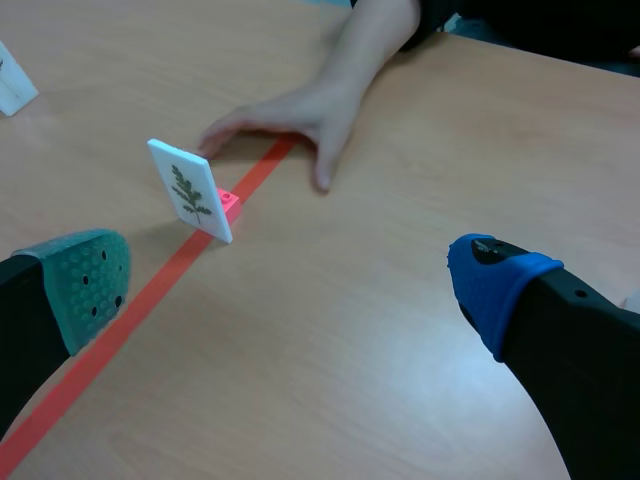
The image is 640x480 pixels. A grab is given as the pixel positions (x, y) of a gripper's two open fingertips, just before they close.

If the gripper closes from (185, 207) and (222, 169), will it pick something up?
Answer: Yes

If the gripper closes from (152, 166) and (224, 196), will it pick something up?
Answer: Yes

